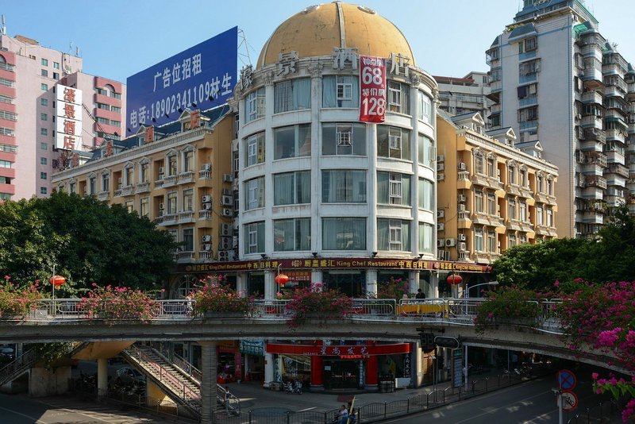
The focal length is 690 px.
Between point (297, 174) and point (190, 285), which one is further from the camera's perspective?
point (190, 285)

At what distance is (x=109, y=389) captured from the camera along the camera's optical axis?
52.1 meters

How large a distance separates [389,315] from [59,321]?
17367 mm

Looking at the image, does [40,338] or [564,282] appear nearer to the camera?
[40,338]

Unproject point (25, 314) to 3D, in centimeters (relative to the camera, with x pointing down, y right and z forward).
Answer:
(536, -1521, 3600)

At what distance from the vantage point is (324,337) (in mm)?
37312

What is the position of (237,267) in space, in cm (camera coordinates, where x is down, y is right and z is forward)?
(455, -648, 5612)

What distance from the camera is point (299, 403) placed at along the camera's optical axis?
157ft

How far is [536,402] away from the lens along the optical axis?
47.0 meters

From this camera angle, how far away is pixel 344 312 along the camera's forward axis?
36031 mm

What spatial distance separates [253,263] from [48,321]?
20.5 m

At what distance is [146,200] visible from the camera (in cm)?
6806

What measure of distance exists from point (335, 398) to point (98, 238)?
20.7 meters

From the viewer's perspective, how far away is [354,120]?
52469 mm

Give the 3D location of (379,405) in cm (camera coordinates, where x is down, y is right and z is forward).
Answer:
(1284, 414, 4588)

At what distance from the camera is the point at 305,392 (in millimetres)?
52469

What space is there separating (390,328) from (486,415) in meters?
11.7

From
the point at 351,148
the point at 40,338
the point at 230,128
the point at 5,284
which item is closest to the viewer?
the point at 40,338

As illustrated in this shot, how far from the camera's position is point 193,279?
62875 mm

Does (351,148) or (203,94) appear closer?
(351,148)

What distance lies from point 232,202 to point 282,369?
16194mm

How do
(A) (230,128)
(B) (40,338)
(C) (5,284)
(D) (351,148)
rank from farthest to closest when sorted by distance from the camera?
(A) (230,128)
(D) (351,148)
(C) (5,284)
(B) (40,338)

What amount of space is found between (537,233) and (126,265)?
43538 mm
